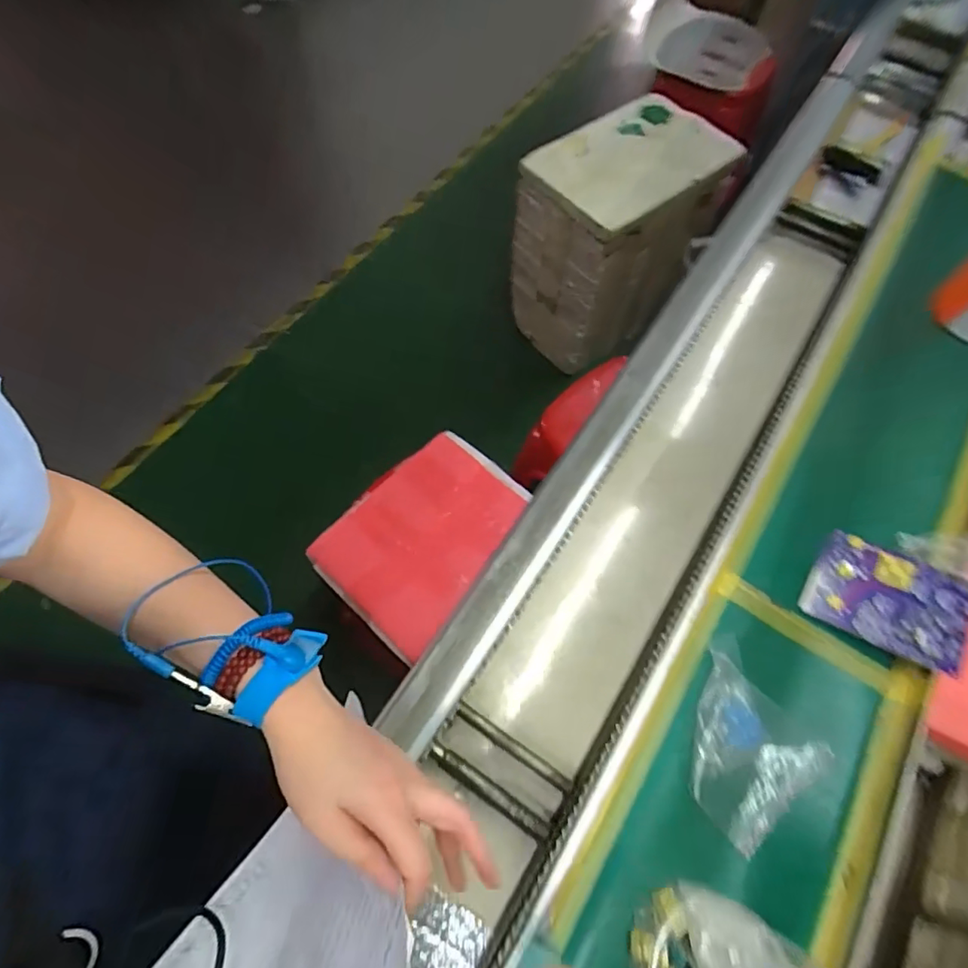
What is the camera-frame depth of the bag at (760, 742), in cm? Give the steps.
Opposite edges: (710, 650), (827, 773)
Actual size across the view ~ 14.0 cm
Size in pixels = sqrt((827 - 710)**2 + (773 - 650)**2) = 170 px
Focal length ~ 540 px
Distance from the camera = focal length * actual size / size in pixels = 540 * 14.0 / 170 = 44.5 cm
